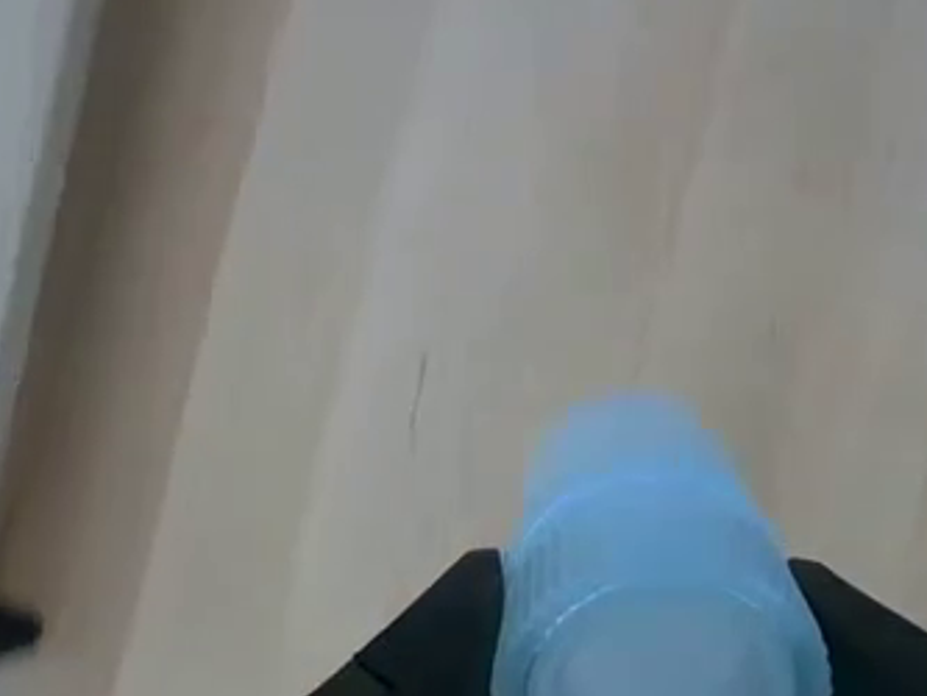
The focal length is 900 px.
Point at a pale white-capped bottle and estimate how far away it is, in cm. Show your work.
Position in the image: (647, 630)
Opposite edges: (502, 619), (814, 619)
Apparent span = 814 − 502 = 312 px
Actual span ≈ 3.0 cm
Depth = focal length × actual span / apparent span = 900 × 3.0 / 312 = 8.7 cm
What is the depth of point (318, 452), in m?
0.292
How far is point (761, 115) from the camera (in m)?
0.283
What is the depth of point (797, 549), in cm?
28.2
